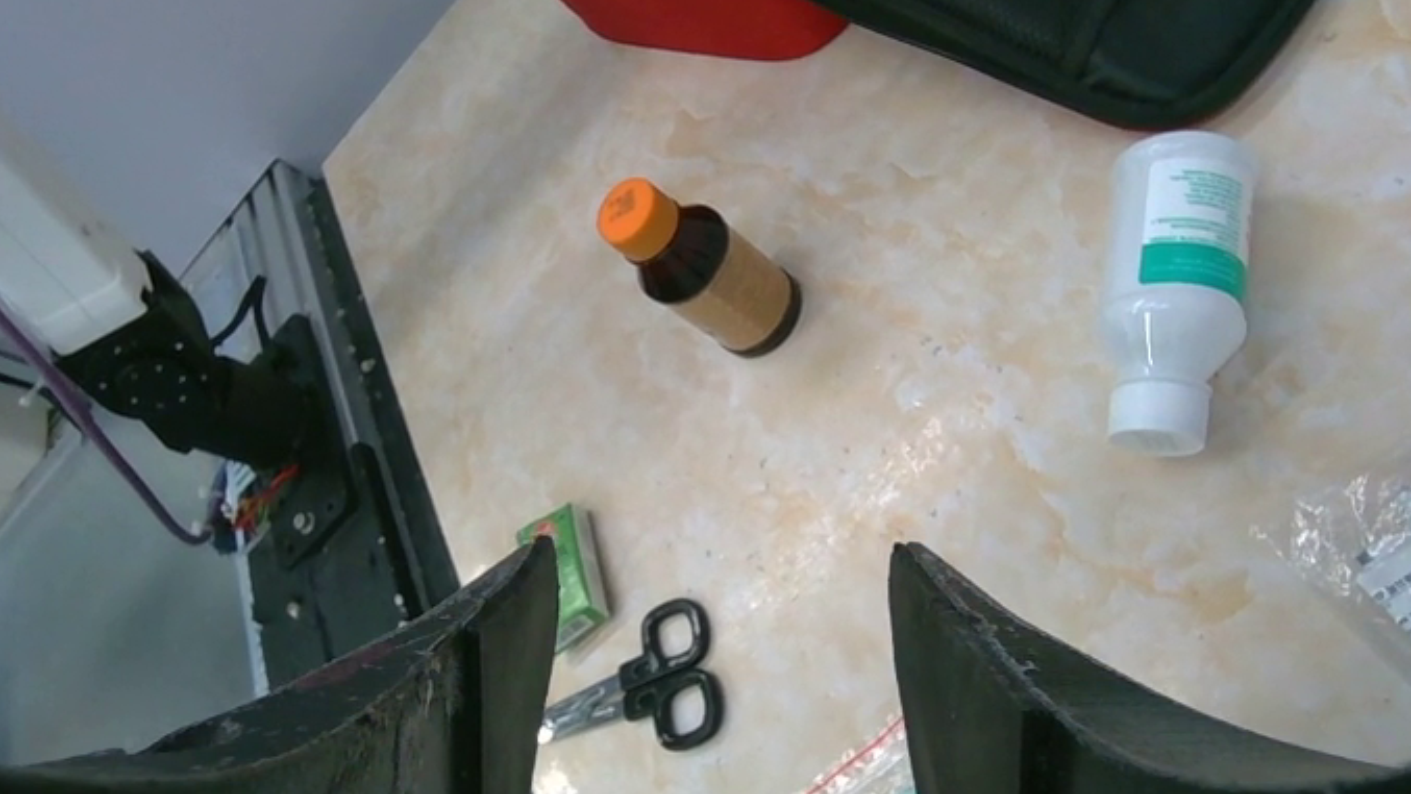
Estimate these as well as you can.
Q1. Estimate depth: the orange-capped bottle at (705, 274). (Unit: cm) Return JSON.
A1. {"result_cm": 36}

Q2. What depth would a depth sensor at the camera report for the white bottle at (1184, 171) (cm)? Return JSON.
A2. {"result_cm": 28}

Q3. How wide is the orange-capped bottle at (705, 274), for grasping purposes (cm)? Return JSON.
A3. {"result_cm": 4}

